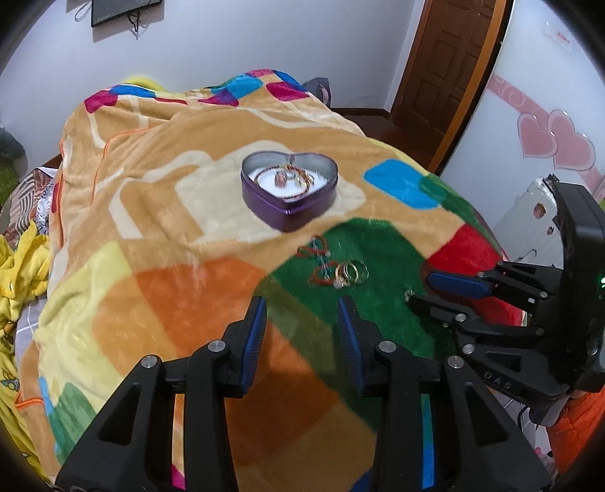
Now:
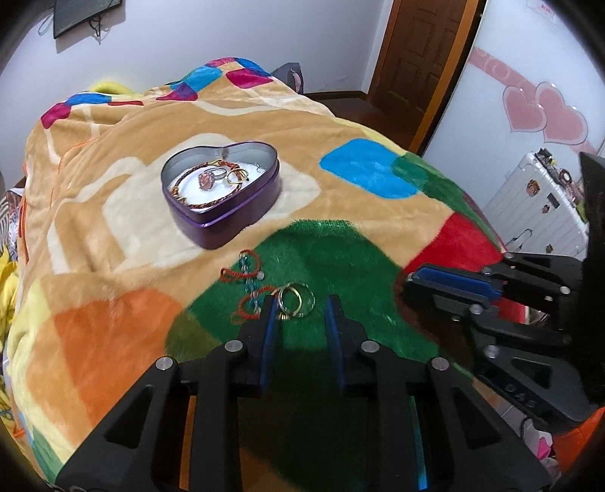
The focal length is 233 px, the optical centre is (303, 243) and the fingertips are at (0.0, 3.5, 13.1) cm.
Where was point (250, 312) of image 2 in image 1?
[322, 279]
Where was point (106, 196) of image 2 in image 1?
[175, 181]
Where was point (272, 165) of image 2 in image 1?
[334, 174]
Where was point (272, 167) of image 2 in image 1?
[335, 176]
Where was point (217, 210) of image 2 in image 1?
[296, 202]
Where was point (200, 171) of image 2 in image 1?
[273, 171]
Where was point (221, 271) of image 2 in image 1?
[297, 248]
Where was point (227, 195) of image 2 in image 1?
[301, 193]
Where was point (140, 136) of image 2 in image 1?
[205, 134]
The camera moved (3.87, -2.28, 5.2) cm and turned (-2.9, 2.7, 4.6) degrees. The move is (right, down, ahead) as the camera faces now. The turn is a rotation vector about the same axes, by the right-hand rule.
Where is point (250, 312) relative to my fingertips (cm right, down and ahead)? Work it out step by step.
Same point in image 1: (322, 279)
Lens distortion: small
Corrected for the turn = (322, 279) rotated by (2.9, -2.7, -4.6) degrees = (313, 266)
Shift in x = 313 - 250 = 63 px
Pixels from centre = 313 - 303 = 10 px
Depth = (focal length · move right - pixels from centre · move ahead) / shift = (233 · 3.87 - 10 · 5.2) / 63 = (901.71 - 52) / 63 = 849.71 / 63 = 13.5 cm
Right of the camera ≈ -3.2 cm
Down from the camera ≈ 4.2 cm
From the fingertips = (right, down, depth) - fingertips = (-3.2, 4.2, 13.5) - (0.0, 3.5, 13.1) = (-3.2, 0.7, 0.4) cm
Between the fingers? maybe
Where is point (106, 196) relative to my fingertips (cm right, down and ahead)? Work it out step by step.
Same point in image 1: (175, 181)
Lens distortion: too large to triangulate
Estimated depth ≈ 17.3 cm
Right of the camera ≈ -20.3 cm
Down from the camera ≈ -4.9 cm
From the fingertips = (right, down, depth) - fingertips = (-20.3, -4.9, 17.3) - (0.0, 3.5, 13.1) = (-20.3, -8.4, 4.2) cm
Between the fingers? no
